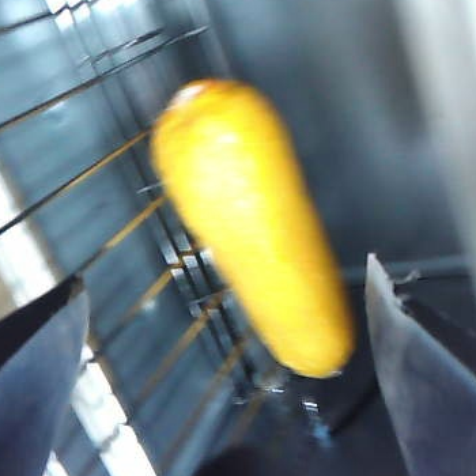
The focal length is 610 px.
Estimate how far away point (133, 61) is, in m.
0.29
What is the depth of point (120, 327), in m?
0.28
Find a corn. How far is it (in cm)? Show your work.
Location: (248, 223)
Edges: (207, 252), (315, 206)
Apparent size = √((315 - 207)² + (252 - 206)²) = 117 px
Actual size ≈ 4.4 cm
Distance from the camera = focal length × actual size / apparent size = 610 × 4.4 / 117 = 22.9 cm
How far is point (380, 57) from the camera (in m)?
0.29
